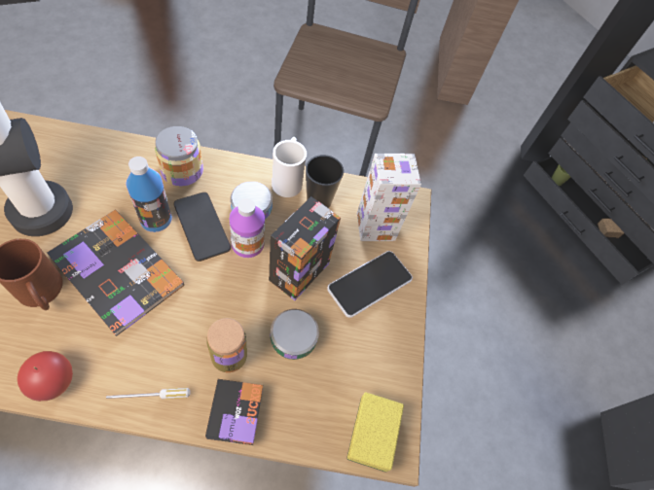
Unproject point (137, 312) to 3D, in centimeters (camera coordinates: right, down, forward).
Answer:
(-33.4, 11.9, 86.7)

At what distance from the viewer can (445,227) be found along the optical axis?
2.14 m

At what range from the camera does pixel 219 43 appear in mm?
2567

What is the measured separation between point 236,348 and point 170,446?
101.5 cm

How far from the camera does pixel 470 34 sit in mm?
2207

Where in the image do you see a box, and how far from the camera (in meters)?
(235,412), 0.789 meters

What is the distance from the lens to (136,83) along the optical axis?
235.8cm

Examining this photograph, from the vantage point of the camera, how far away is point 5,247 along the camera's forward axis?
0.81 m

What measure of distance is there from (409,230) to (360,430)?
42.6 cm

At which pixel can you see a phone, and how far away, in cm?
(369, 284), 95.8 cm

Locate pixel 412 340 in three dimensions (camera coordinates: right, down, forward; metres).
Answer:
(0.157, 0.177, 0.919)

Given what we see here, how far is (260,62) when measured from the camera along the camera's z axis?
2528 mm

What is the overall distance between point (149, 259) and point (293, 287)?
27.8 cm

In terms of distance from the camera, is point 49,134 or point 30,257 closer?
point 30,257

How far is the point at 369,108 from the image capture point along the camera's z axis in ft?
5.92

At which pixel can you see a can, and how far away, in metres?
(294, 333), 0.862 metres

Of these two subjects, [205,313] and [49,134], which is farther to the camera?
[49,134]

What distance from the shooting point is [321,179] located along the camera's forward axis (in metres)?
1.03

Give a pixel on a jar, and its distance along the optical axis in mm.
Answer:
[179, 156], 953 mm

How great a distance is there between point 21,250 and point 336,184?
0.57 m

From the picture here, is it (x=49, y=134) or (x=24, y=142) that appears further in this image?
(x=49, y=134)
